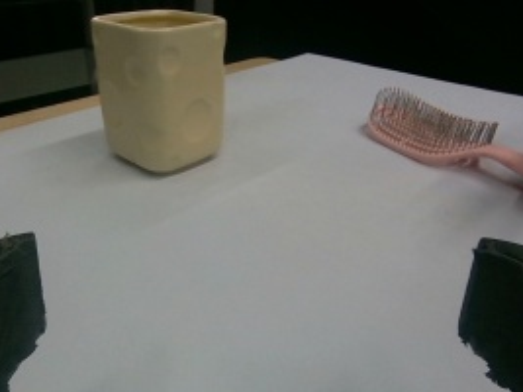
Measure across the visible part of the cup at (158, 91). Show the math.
Actual size ≈ 9.7 cm
Edge pixels: (100, 91), (224, 91)
Size in pixels = 224 − 100 = 124 px
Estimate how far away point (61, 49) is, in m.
1.769
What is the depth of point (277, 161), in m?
0.372
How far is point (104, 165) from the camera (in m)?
0.362
